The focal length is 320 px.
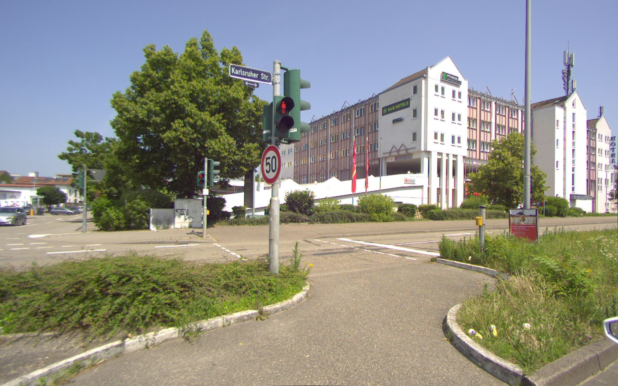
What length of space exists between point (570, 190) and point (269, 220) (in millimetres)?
56411

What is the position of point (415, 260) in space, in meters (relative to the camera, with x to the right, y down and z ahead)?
(2.71, 1.64, 8.29)

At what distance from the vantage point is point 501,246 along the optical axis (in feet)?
23.7

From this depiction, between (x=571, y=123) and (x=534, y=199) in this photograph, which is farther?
(x=571, y=123)

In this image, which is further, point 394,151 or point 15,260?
point 394,151

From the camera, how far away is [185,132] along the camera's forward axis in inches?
590

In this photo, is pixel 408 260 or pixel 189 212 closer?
pixel 408 260

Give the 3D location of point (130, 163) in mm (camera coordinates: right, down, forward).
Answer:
(-9519, -1595, 16681)

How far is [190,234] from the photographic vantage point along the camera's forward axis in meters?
14.1

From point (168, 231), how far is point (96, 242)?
2934 millimetres

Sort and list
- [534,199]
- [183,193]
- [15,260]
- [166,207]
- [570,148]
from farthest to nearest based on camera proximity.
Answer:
[570,148], [534,199], [183,193], [166,207], [15,260]

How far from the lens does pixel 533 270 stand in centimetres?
448

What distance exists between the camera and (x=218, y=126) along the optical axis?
51.4 feet

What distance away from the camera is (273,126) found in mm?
21665

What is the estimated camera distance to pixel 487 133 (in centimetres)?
4645

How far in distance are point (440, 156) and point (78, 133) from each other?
43.1 m

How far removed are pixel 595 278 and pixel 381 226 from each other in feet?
45.5

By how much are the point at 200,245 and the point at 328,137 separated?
4877 cm

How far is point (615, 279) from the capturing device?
5006 millimetres

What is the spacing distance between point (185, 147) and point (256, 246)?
9.67 m

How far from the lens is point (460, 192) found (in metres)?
43.2

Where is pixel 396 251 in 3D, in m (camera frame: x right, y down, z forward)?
(2.75, 1.73, 10.24)

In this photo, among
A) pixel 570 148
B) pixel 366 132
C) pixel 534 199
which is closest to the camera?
pixel 534 199
